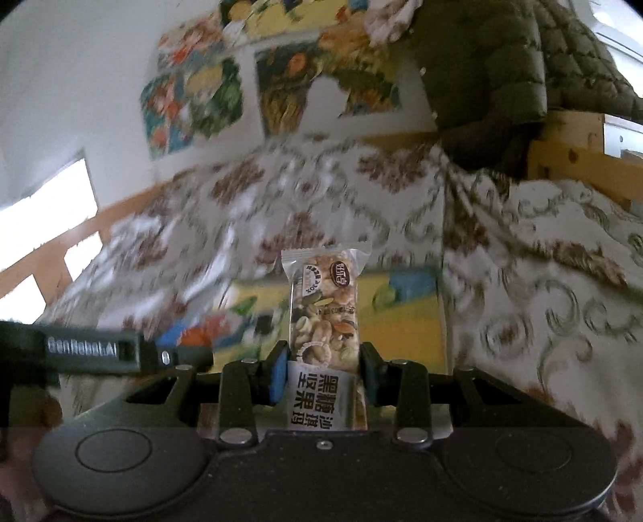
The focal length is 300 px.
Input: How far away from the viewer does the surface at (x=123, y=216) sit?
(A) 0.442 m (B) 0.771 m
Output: (B)
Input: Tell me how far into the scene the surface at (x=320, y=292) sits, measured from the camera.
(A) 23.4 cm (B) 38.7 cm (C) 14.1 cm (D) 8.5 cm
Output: (C)
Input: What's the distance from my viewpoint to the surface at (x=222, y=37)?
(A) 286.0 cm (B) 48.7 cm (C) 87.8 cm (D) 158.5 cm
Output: (C)
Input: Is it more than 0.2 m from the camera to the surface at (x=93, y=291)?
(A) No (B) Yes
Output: (B)
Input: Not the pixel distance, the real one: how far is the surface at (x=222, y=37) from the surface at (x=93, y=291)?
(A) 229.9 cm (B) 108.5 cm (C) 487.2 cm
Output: (B)
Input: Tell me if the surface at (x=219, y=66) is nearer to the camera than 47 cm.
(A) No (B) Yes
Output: (A)
